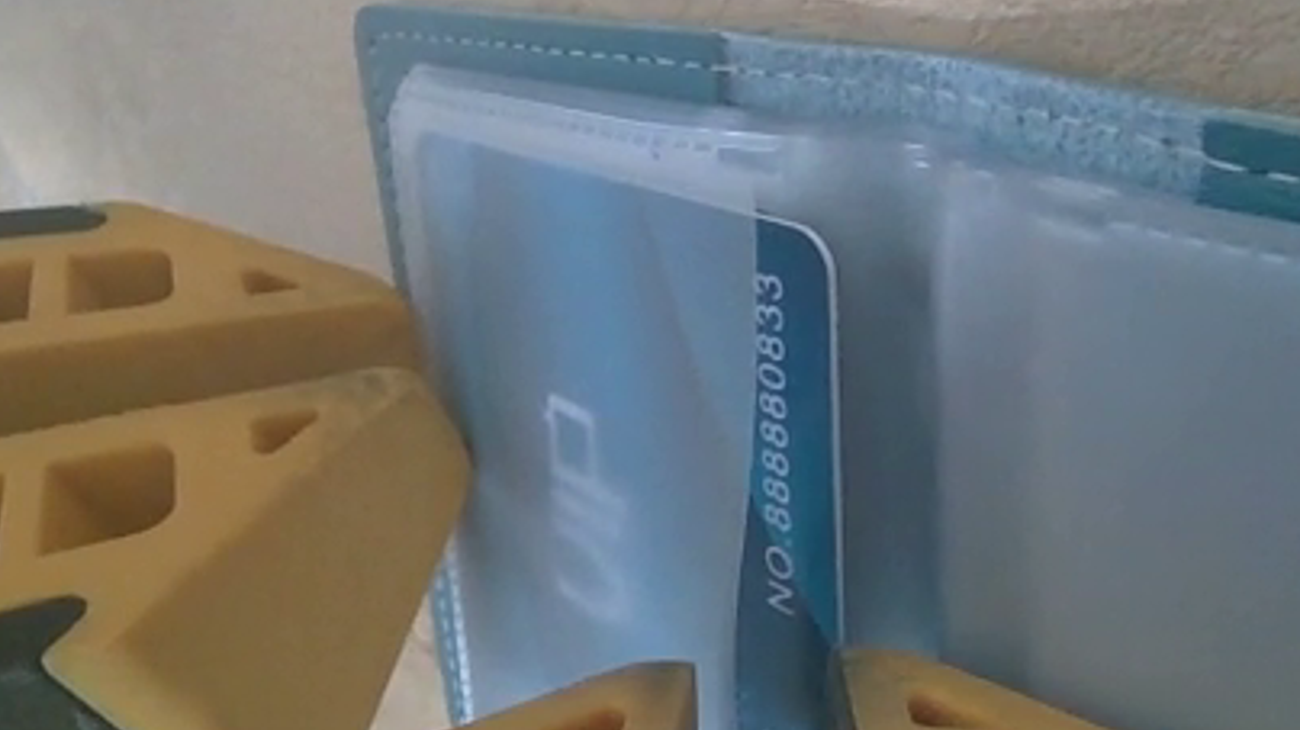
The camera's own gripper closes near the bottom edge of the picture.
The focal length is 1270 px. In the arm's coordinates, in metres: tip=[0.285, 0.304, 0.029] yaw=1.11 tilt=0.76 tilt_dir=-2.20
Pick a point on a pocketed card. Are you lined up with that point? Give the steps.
Pocketed card: pixel (786, 615)
Spot straight below the gripper: (808, 686)
Gap right in the picture ≈ -0.003 m
Gap up in the picture ≈ 0.005 m
Picture right, in the arm's axes = (cos(yaw), sin(yaw)) = (cos(1.11), sin(1.11)) = (0.445, 0.896)
Picture up, in the arm's axes = (-sin(yaw), cos(yaw)) = (-0.896, 0.445)
Move = gap right * picture right + gap up * picture up = -0.003 * (0.445, 0.896) + 0.005 * (-0.896, 0.445) = (-0.006, 0.000) m
Goal = tip + move = (0.285, 0.304) + (-0.006, 0.000) = (0.279, 0.304) m
Length of the move = sqrt((-0.006)^2 + 0.000^2) = 0.006 m
Lined up (within 0.02 m)? 0.006 < 0.02, so yes
